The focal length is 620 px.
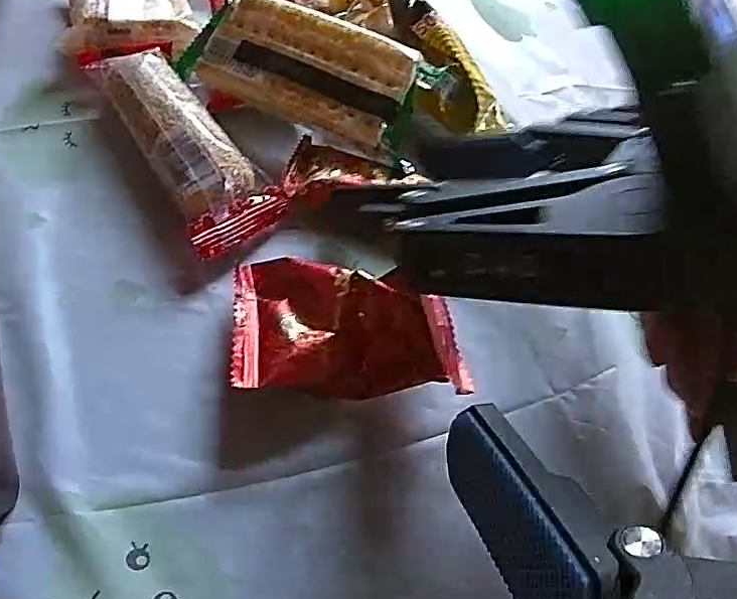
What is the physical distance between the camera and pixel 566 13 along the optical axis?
1.385 ft

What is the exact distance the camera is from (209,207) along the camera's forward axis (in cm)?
20.6

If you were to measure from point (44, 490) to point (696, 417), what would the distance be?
0.650ft

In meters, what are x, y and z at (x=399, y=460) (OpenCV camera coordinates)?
(0.011, 0.050, 0.189)

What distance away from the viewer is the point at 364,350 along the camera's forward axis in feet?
0.610

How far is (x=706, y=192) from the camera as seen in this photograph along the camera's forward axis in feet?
0.396

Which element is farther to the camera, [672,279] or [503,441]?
[672,279]

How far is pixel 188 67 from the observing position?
0.243 meters

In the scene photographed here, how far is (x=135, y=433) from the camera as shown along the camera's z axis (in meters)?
0.170

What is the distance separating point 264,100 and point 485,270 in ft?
0.433

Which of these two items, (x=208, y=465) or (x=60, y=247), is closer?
(x=208, y=465)

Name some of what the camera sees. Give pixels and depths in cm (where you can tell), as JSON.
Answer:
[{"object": "green-edged cracker pack", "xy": [302, 68], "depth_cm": 23.4}, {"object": "pale cloth", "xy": [101, 532], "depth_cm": 15.0}, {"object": "clear grain bar", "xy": [181, 139]}]

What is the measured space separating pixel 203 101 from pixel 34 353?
0.134m

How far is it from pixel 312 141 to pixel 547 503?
7.12 inches

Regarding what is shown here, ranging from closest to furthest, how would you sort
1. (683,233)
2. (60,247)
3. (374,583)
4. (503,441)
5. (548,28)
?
(503,441) → (683,233) → (374,583) → (60,247) → (548,28)

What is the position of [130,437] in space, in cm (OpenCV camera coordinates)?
(-6.8, 4.2, 16.8)

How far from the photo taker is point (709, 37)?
4.20 inches

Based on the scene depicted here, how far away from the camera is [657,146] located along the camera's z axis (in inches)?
4.89
